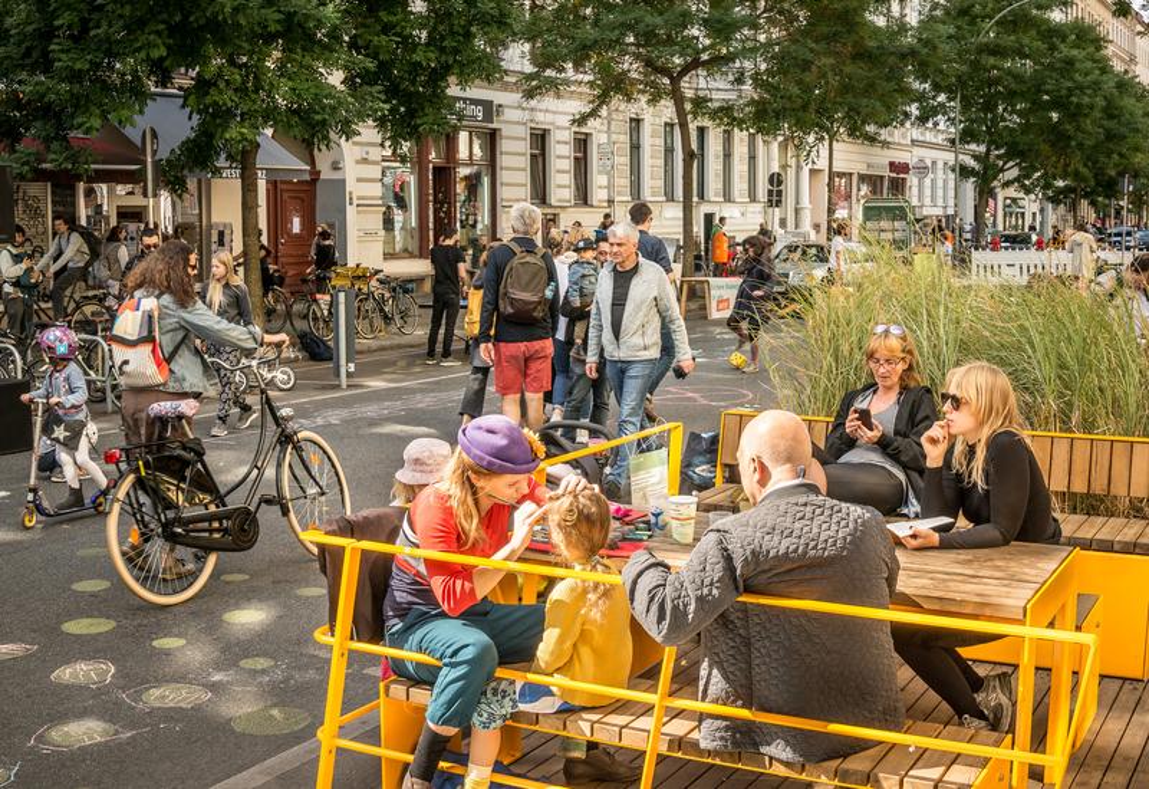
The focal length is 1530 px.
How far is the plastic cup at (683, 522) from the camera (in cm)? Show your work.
Edge pixels: (682, 495), (680, 543)
Physical size ≈ 17.4 cm
Apparent size = √((682 − 680)² + (543 − 495)²) = 48 px
Distance from the camera = focal length × physical size / apparent size = 1530 × 17.4 / 48 = 554.6 cm
